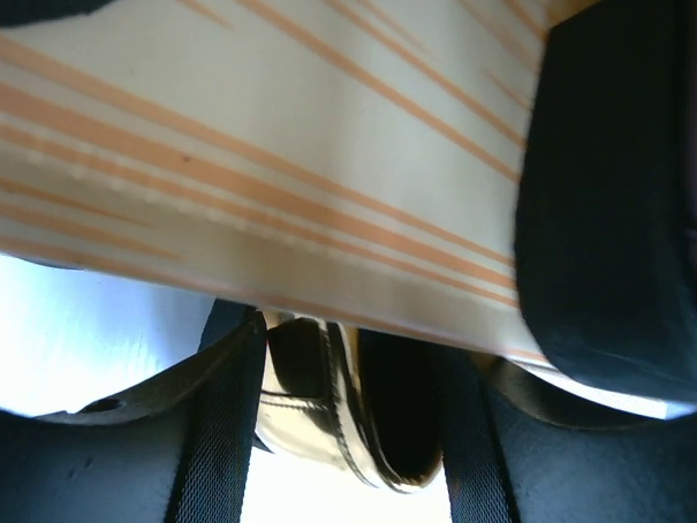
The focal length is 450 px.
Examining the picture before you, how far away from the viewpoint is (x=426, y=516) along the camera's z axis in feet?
1.051

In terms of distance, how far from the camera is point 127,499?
0.060 m

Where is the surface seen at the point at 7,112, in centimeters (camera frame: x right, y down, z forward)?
(-3.5, -1.5, 4.6)

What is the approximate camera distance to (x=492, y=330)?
9.7cm

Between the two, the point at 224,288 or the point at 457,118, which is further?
the point at 457,118

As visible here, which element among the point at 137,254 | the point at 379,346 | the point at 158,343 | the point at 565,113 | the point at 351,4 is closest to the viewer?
the point at 137,254

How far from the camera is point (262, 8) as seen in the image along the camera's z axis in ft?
0.208

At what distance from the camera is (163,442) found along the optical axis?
6.7 cm

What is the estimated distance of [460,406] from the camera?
104 millimetres

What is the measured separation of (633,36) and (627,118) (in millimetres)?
20

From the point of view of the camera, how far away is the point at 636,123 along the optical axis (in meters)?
0.085

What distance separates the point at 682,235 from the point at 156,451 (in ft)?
0.298

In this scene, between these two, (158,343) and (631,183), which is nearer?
(631,183)

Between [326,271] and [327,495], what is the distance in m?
0.236

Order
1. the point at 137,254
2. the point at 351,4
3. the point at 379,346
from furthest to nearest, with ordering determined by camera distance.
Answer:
the point at 379,346
the point at 351,4
the point at 137,254

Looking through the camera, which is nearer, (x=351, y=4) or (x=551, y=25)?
(x=351, y=4)

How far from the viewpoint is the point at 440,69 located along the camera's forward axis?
8.8cm

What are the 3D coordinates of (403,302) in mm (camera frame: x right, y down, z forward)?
(10, 7, 81)

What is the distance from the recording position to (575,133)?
0.096 metres

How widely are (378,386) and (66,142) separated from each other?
97 mm

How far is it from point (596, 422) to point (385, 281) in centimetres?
3.8

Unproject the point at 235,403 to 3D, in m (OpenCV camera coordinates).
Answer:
(-0.027, 0.034, 0.107)

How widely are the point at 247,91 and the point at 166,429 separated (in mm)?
51
